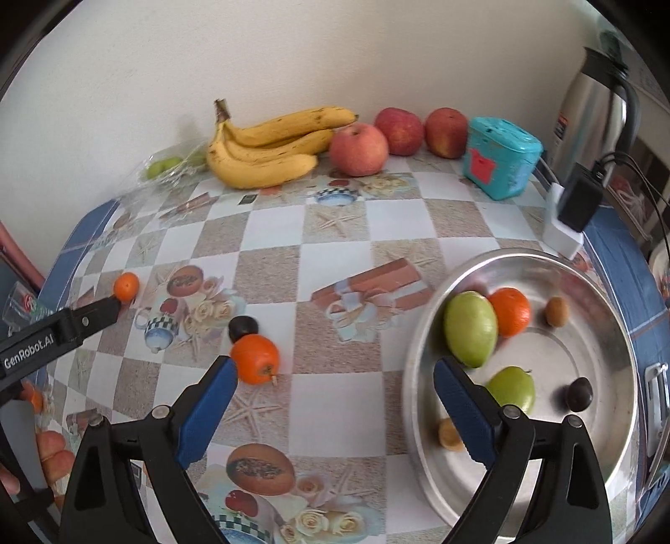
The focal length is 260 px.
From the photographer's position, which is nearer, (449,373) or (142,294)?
(449,373)

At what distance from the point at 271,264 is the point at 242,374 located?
114mm

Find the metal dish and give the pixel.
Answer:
(586, 314)

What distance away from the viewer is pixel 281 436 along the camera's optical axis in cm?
15.8

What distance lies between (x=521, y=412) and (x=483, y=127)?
11.49 inches

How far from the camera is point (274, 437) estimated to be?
157 millimetres

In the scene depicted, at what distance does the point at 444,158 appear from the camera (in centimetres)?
32.1

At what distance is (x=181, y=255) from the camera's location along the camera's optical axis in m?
0.268

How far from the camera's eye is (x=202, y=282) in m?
0.242

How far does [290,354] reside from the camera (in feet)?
0.628

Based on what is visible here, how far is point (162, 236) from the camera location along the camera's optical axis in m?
0.294

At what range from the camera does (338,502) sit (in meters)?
0.126

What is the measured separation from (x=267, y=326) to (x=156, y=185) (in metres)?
0.300

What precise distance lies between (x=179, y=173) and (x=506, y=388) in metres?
0.453

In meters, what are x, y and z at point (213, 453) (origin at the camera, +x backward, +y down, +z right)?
(-0.151, 0.127, -0.092)

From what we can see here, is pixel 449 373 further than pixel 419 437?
No

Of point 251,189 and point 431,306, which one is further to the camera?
point 251,189

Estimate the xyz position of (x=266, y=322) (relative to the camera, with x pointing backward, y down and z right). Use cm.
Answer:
(-20.9, 2.9, -5.6)
